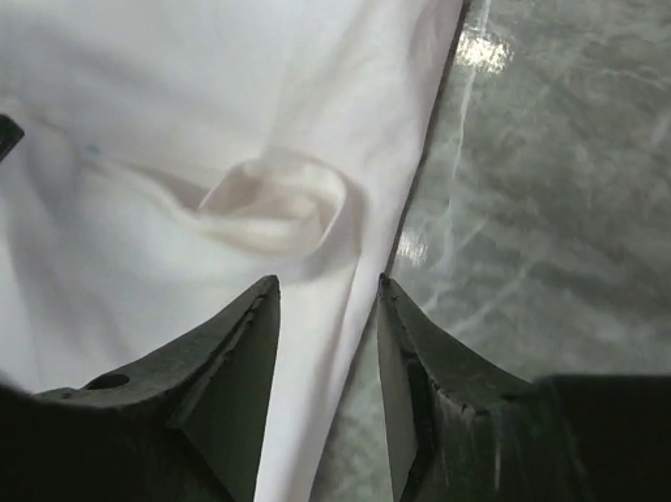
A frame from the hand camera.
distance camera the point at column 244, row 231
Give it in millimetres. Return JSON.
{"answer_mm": 210}

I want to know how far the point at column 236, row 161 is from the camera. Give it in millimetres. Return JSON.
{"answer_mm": 232}

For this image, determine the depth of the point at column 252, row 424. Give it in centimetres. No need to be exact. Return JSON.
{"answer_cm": 12}

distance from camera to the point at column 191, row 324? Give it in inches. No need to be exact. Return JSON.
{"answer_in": 10}

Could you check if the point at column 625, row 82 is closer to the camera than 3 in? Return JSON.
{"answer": false}

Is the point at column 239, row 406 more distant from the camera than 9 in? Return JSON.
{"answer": false}

